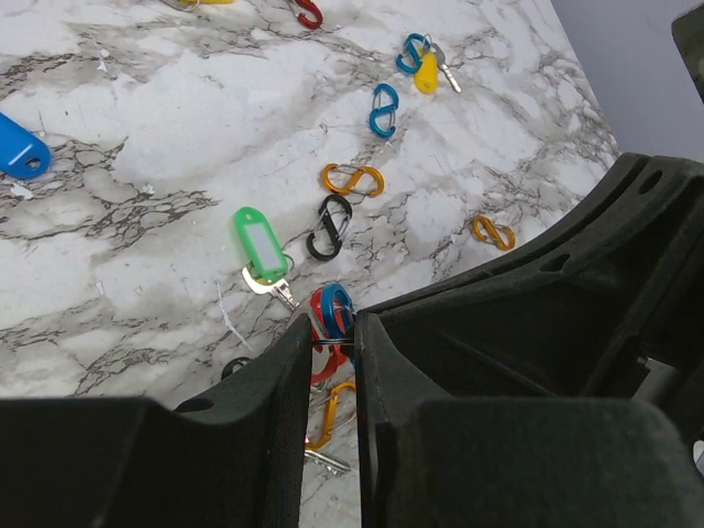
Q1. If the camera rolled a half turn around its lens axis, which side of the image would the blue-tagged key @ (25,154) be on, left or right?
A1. right

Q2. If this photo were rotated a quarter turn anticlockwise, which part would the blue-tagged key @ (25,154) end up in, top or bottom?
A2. bottom

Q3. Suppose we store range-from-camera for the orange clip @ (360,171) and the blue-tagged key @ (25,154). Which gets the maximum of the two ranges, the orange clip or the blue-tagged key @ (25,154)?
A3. the orange clip

